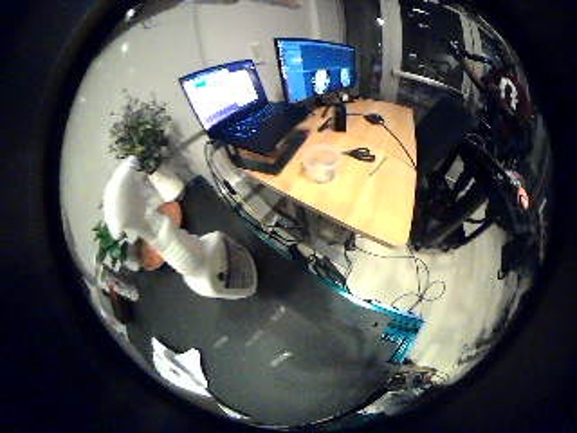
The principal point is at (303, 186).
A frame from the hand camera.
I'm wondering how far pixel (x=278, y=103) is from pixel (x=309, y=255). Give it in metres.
0.99 metres.

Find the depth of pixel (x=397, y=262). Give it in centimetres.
82 centimetres.

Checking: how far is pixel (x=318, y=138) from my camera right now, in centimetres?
62 centimetres.

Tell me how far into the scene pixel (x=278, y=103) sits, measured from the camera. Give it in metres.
0.58 metres.

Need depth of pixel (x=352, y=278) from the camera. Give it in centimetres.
82 centimetres.

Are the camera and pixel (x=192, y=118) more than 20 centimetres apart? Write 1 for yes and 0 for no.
1

